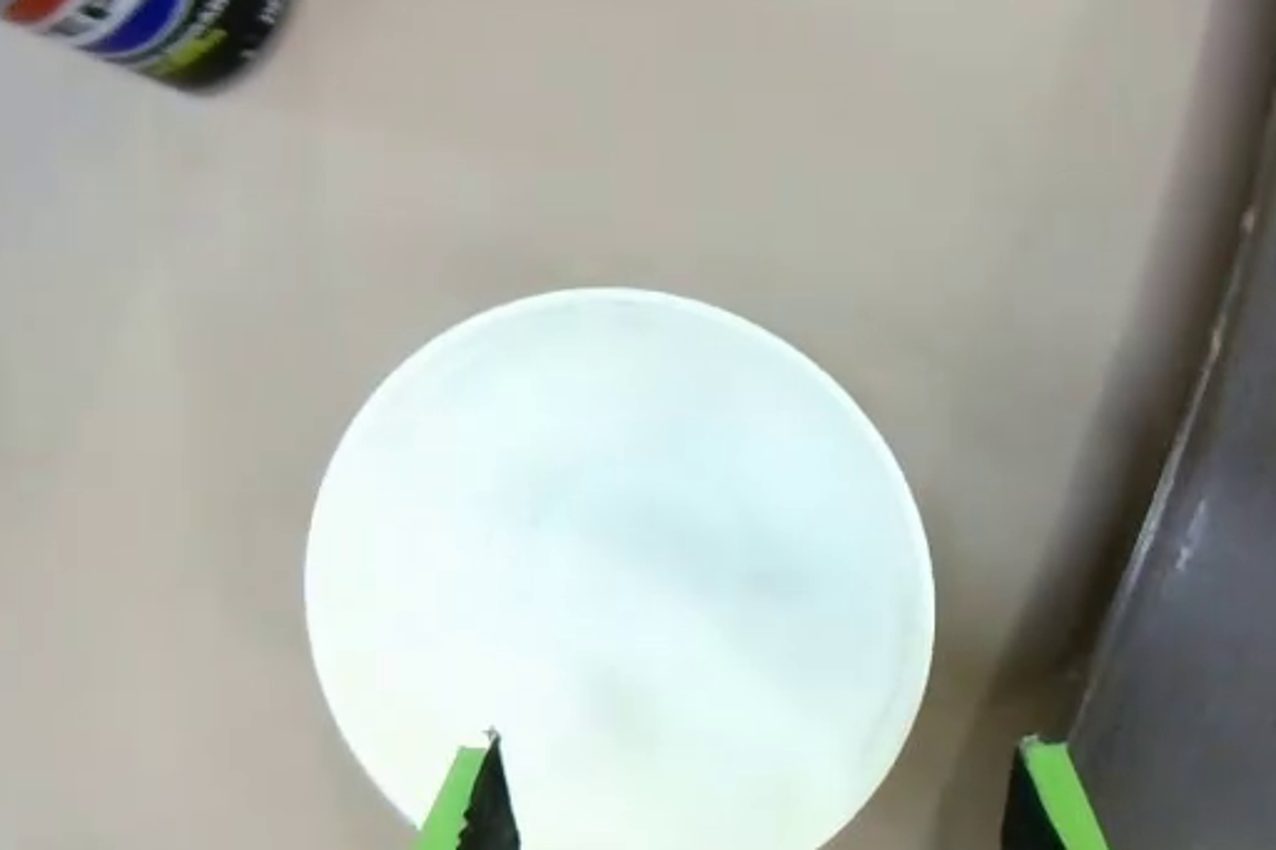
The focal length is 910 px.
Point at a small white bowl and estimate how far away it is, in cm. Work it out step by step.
Pixel: (619, 596)
Edge pixels: (350, 429), (893, 762)
Size in the image = sqrt((893 - 350)^2 + (762 - 429)^2) = 637 px
True size: about 11.2 cm
Depth = focal length * true size / size in the image = 910 * 11.2 / 637 = 16.0 cm
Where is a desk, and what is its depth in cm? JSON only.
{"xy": [686, 115], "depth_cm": 18.8}
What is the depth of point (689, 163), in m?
0.189
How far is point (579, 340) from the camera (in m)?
0.145
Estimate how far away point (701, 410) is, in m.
0.148
